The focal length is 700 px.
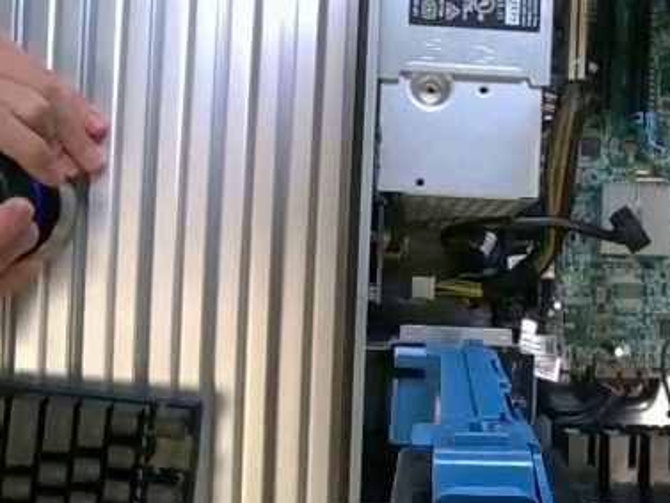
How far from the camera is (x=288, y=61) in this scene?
44.7cm

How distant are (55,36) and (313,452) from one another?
302 mm

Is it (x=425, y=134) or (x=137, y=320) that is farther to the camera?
(x=137, y=320)

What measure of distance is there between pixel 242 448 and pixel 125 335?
0.10m

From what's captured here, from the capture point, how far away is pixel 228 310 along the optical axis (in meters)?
0.44

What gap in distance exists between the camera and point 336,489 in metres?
0.43

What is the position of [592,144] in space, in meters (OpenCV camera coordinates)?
(0.154, -0.064, 0.406)

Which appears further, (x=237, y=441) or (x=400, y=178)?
(x=237, y=441)

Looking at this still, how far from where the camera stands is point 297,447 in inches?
17.11

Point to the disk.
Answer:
[480,445]

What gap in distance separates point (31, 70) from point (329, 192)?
183mm

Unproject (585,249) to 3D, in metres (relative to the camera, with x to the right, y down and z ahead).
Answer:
(0.150, -0.001, 0.404)

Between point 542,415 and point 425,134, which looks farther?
point 542,415

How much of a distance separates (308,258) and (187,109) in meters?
0.12

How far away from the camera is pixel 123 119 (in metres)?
0.45

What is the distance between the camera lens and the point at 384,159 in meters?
0.27

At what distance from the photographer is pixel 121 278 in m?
0.45

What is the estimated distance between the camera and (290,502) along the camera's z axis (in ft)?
1.42
